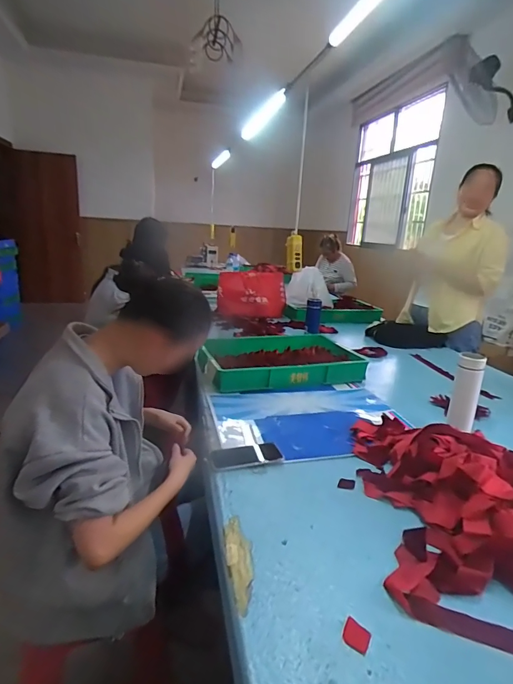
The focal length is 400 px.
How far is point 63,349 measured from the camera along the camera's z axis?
29.48 inches

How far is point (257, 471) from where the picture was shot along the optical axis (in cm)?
87.6

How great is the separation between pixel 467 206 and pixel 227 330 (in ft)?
4.12

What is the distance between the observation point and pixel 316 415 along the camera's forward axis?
114.7cm

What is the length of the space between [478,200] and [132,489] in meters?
1.86

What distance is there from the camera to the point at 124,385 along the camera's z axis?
3.060 feet

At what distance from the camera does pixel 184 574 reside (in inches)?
32.12

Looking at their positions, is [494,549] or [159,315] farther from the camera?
[159,315]

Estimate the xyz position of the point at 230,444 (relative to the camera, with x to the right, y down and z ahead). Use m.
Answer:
(-0.063, 0.244, 0.955)

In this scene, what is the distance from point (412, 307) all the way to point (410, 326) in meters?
0.14

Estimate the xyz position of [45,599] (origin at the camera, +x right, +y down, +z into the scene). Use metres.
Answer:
(-0.379, 0.463, 0.721)

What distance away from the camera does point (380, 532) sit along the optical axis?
2.352ft

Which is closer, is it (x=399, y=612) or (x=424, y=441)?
(x=399, y=612)

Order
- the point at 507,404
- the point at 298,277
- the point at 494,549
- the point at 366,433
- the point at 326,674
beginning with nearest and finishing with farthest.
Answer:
1. the point at 326,674
2. the point at 494,549
3. the point at 366,433
4. the point at 507,404
5. the point at 298,277

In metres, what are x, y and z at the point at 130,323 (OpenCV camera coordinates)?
(-0.250, -0.036, 0.795)

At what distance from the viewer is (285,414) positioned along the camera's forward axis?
1.14 meters

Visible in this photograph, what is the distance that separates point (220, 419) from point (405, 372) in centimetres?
106.5

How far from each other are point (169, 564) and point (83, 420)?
38.3 cm

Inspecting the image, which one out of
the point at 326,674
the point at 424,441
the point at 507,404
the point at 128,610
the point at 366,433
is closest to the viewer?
the point at 326,674

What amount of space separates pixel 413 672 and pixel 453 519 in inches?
11.75

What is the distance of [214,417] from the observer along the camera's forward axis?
1.09m

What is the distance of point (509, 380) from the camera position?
148.6 cm

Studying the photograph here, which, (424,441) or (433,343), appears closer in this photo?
(424,441)
